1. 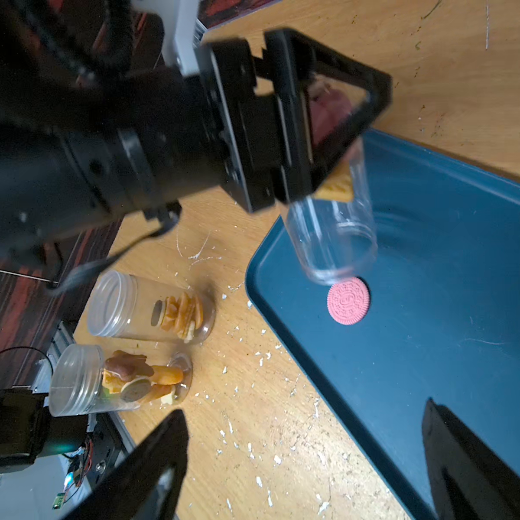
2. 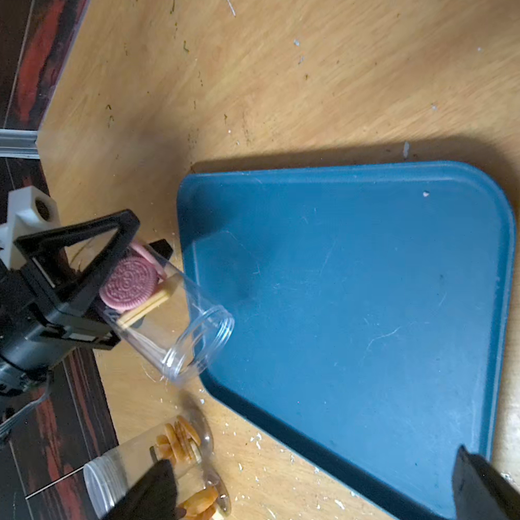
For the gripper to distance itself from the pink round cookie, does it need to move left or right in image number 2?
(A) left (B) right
B
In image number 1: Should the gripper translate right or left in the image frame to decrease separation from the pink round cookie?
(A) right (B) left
A
